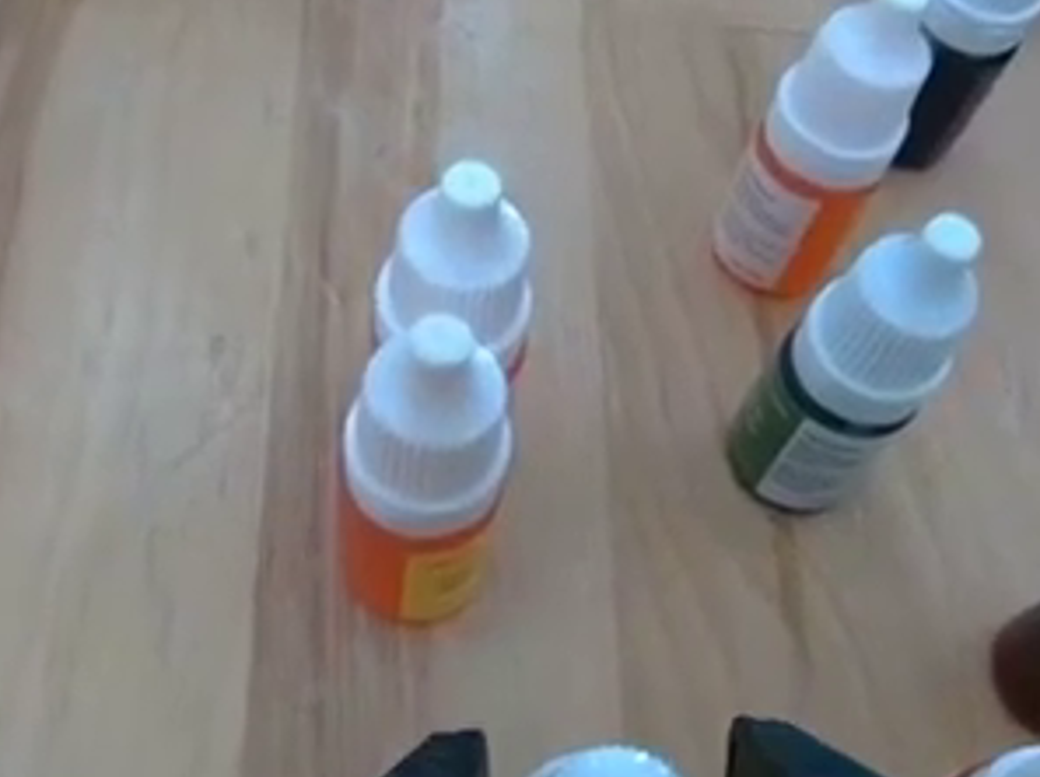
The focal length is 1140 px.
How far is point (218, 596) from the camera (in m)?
0.146
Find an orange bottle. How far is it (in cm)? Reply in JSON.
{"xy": [428, 418], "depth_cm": 11.1}
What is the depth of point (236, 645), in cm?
14.4
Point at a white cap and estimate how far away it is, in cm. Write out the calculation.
Pixel: (460, 260)
Edge pixels: (395, 244), (525, 273)
Size in the image = sqrt((525 - 395)^2 + (273 - 244)^2) = 133 px
Real size: about 1.4 cm
Depth = focal length * real size / size in the image = 1140 * 1.4 / 133 = 12.0 cm
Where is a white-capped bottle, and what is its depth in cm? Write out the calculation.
Pixel: (817, 159)
Edge pixels: (776, 102), (892, 160)
Size in the image = sqrt((892 - 776)^2 + (160 - 102)^2) = 130 px
Real size: about 1.7 cm
Depth = focal length * real size / size in the image = 1140 * 1.7 / 130 = 14.9 cm
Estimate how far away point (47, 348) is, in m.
0.157
